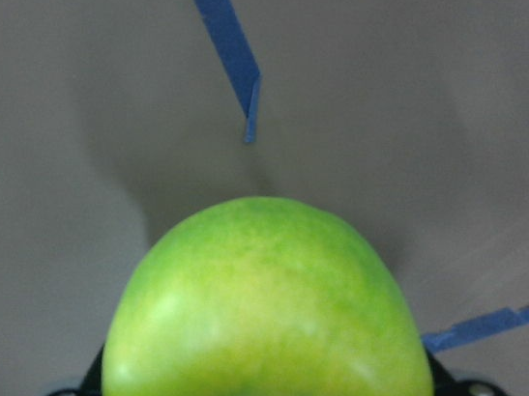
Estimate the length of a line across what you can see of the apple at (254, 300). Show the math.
Physical span: about 7.4 cm
Edges: (121, 300), (404, 300)
Span in the image = 404 - 121 = 283 px
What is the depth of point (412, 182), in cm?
14.9
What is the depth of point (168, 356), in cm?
10.2
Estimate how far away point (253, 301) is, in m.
0.10
